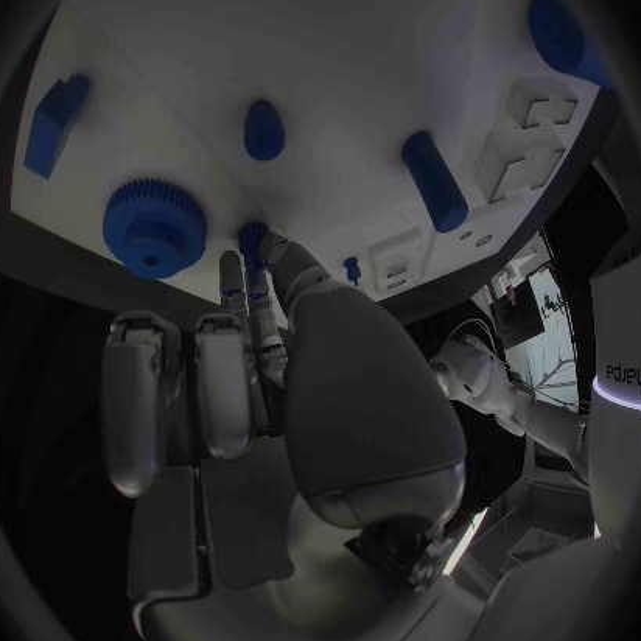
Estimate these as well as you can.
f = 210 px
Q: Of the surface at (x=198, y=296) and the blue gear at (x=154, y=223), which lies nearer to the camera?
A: The blue gear at (x=154, y=223).
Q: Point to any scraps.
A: Not in this picture.
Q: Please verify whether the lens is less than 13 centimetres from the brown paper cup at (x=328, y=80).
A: Not in frame.
